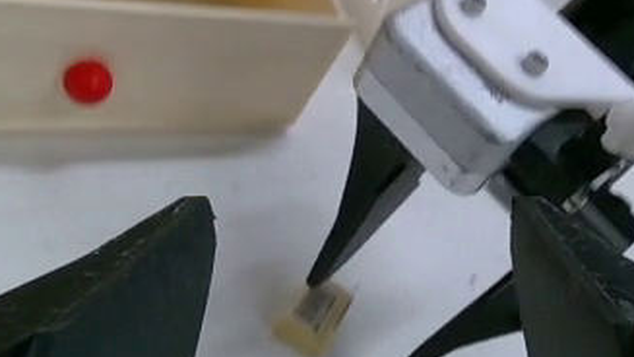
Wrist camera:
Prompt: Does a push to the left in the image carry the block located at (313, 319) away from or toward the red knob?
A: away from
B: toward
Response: B

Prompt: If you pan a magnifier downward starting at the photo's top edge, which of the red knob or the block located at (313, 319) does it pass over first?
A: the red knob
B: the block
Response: A

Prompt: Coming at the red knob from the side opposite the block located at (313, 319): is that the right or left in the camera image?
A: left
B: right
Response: A

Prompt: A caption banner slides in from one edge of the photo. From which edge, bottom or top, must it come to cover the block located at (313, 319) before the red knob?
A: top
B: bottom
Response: B

